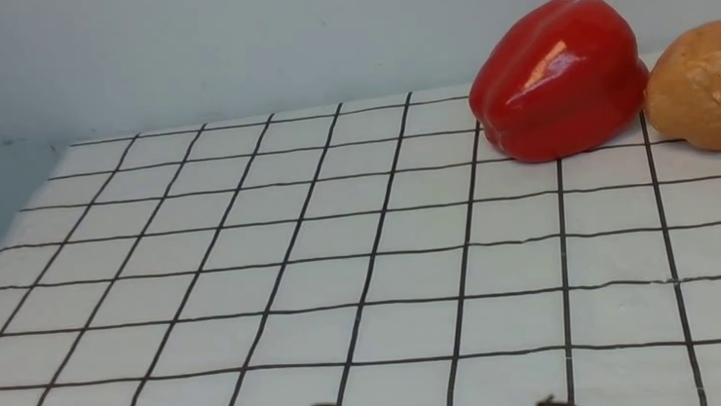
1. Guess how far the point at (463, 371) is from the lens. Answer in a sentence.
The point at (463, 371) sits 34.4 cm from the camera.
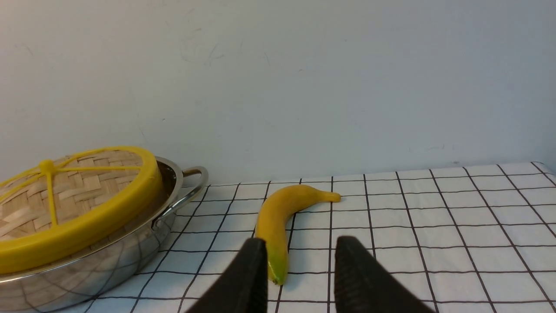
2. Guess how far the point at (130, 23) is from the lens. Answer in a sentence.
The point at (130, 23) sits 53.5 cm from the camera.
